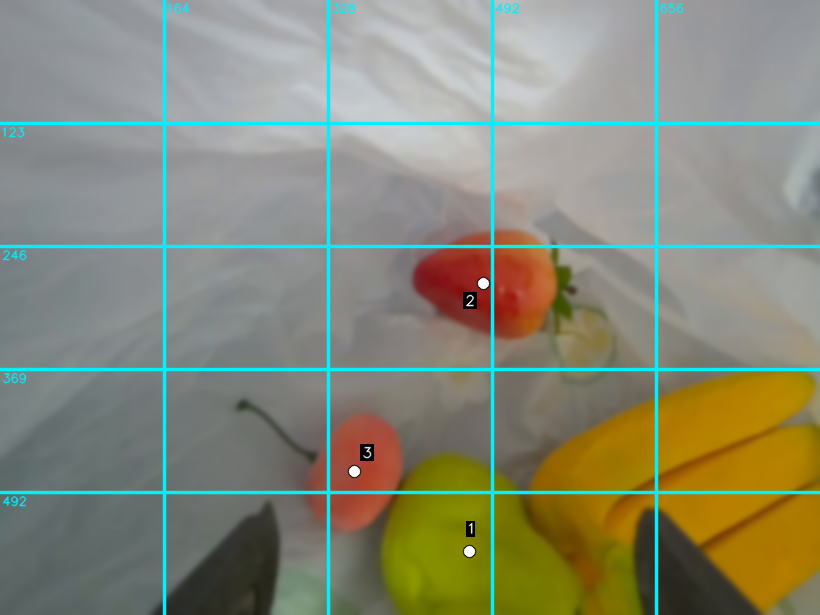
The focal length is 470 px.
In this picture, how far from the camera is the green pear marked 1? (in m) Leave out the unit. 0.181
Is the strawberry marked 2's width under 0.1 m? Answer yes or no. Yes
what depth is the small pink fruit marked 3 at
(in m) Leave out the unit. 0.199
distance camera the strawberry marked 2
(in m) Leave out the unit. 0.238
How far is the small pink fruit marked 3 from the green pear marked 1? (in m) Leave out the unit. 0.056
